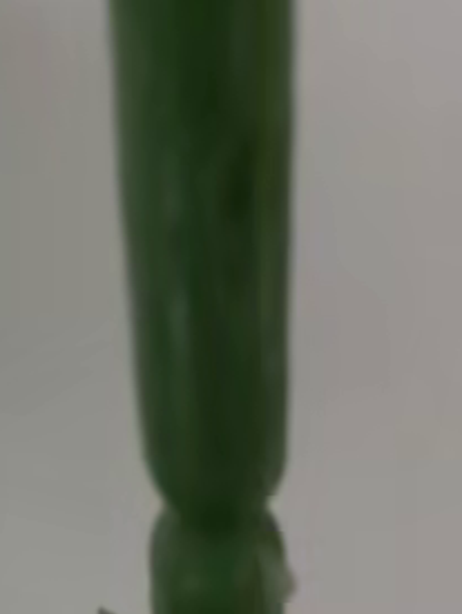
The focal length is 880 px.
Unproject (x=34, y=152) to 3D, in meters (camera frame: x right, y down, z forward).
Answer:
(-0.049, -0.038, 0.218)

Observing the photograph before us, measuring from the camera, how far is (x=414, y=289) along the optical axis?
19.6cm

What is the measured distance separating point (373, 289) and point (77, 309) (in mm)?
70

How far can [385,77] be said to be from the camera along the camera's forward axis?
202 mm

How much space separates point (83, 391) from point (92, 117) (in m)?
0.067

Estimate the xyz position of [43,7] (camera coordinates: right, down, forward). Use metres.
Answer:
(-0.047, -0.076, 0.222)

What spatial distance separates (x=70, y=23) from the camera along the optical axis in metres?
0.220

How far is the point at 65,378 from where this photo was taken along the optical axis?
8.24 inches

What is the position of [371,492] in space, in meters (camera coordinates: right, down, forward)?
(0.031, 0.041, 0.192)

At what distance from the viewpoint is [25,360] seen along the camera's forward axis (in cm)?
21.2

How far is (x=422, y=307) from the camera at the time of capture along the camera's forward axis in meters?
0.195

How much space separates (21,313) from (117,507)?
0.053 metres

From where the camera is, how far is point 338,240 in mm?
200

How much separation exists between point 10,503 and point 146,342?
0.051 meters

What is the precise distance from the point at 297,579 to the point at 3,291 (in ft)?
0.321

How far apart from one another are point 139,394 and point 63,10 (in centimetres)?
9.9

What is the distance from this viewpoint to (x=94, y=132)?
215 millimetres

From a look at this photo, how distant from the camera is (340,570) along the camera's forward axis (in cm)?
19.2
